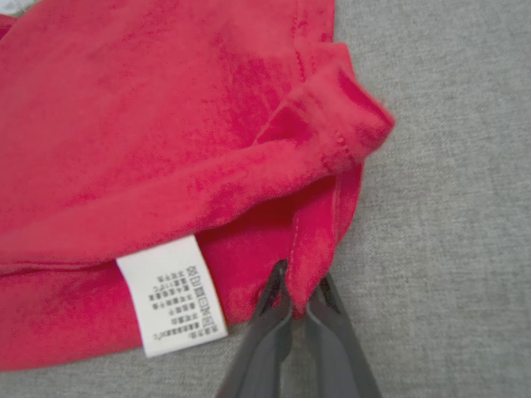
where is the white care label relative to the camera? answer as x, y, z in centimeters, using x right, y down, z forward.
[-3.3, 2.3, 8.6]
